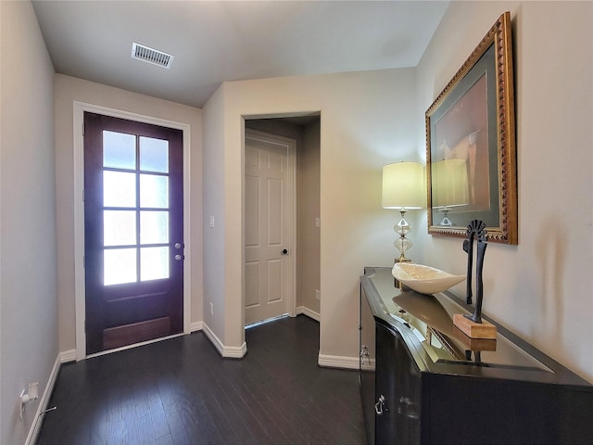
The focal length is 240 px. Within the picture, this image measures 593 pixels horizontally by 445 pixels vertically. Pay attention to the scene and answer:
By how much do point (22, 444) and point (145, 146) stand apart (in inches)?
88.4

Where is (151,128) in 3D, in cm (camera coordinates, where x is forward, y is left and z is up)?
(248, 148, 96)

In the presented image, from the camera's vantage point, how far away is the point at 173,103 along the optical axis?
8.50 ft

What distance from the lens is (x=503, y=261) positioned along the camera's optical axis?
957 mm

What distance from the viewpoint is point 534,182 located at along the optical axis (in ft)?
2.68

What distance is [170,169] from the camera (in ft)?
8.45

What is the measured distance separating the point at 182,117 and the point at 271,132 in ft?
3.25

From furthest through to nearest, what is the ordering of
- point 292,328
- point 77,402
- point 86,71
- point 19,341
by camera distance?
point 292,328 > point 86,71 > point 77,402 > point 19,341

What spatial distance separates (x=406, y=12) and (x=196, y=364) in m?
2.99

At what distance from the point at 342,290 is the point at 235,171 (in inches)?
55.8

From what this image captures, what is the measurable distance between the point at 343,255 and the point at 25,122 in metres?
2.20

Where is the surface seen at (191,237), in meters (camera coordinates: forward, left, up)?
(2.70, 1.17, -0.17)

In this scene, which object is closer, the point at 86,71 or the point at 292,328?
the point at 86,71

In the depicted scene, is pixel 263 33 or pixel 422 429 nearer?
pixel 422 429

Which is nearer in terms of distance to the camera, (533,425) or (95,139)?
(533,425)

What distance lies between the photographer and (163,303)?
2539 millimetres

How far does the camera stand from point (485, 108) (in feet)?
3.34

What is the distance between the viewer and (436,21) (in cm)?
152

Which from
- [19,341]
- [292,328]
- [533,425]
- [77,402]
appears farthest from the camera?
[292,328]

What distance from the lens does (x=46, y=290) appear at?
1741 mm

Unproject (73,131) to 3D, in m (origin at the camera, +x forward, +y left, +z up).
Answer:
(2.13, 1.95, 0.80)

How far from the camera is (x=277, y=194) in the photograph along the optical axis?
309 centimetres

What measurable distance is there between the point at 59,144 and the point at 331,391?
2986 millimetres
